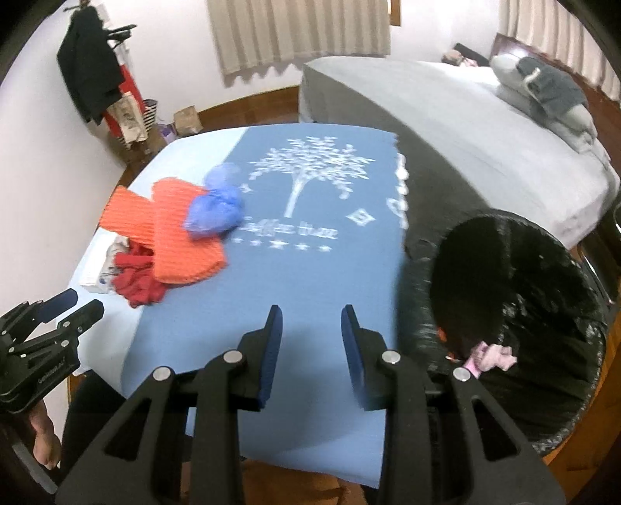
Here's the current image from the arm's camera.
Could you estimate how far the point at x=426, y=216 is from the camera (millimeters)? It's 652 millimeters away.
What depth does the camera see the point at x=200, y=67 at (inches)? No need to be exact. Estimated at 55 inches.
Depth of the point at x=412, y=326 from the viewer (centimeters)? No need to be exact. About 19 centimeters.
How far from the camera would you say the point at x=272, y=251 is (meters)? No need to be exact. 0.29 meters.
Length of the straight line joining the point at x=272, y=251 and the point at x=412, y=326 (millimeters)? My estimate is 180 millimeters.
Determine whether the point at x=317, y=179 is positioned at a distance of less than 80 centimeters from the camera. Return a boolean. true
